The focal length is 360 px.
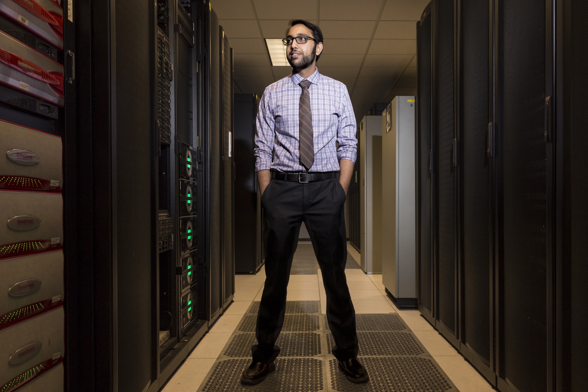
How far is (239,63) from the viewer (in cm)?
555

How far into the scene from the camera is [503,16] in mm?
1508

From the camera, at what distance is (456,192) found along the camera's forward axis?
203cm

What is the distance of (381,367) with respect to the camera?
68.7 inches

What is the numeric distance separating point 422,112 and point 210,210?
1699 mm

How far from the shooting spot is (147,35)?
4.87ft

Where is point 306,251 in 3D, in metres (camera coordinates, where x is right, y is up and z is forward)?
(0.22, -1.00, 6.42)

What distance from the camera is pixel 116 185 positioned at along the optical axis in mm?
1185

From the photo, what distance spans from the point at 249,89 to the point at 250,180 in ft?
10.8

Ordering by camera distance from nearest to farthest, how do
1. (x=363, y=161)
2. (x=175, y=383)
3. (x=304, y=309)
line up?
(x=175, y=383)
(x=304, y=309)
(x=363, y=161)

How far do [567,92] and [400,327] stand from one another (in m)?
1.76

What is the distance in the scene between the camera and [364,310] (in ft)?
9.07

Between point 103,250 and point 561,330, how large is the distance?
57.1 inches

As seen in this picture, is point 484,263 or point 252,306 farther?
point 252,306

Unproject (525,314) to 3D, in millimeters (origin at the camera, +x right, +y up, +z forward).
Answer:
(880, -450, 1352)

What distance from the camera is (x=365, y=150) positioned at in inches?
169

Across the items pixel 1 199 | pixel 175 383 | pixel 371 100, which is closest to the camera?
pixel 1 199

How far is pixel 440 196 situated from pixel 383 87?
4788 mm

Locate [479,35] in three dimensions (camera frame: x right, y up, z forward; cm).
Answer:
(90, 78, 174)

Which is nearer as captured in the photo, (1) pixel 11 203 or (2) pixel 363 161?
(1) pixel 11 203

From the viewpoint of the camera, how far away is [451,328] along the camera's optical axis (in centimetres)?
211

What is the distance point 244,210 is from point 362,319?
215 centimetres

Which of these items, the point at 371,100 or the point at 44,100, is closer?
the point at 44,100
